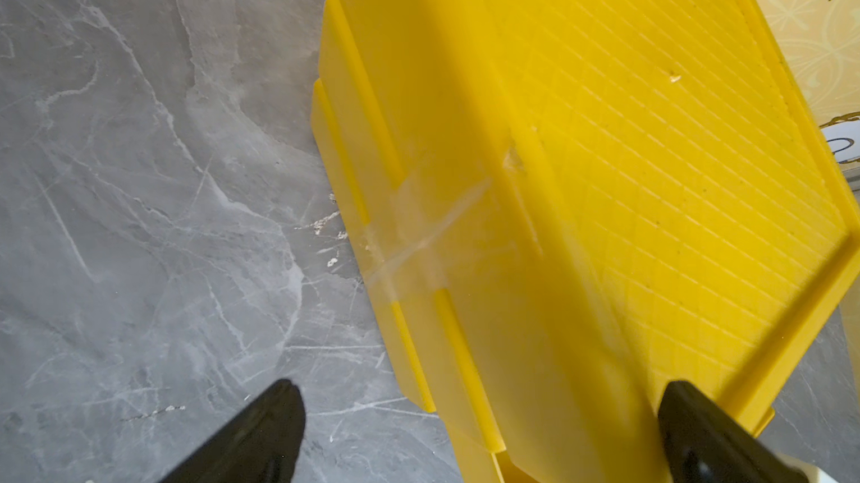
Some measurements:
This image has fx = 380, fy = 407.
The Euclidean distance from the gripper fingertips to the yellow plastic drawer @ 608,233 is 0.06 meters.
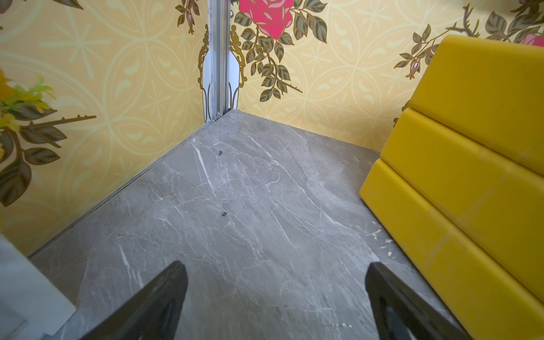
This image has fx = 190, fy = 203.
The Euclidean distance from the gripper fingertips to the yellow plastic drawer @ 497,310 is 0.24 meters.
